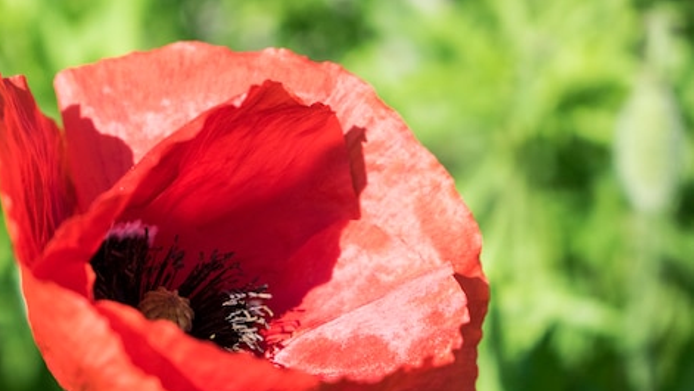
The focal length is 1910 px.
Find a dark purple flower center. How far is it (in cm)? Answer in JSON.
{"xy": [181, 294], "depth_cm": 26.6}
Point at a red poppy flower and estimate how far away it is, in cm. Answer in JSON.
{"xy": [248, 273], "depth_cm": 26.7}
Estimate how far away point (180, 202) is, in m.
0.26
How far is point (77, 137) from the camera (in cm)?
25.2
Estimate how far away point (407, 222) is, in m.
0.25
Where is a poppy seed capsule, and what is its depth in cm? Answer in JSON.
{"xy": [167, 307], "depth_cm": 25.5}
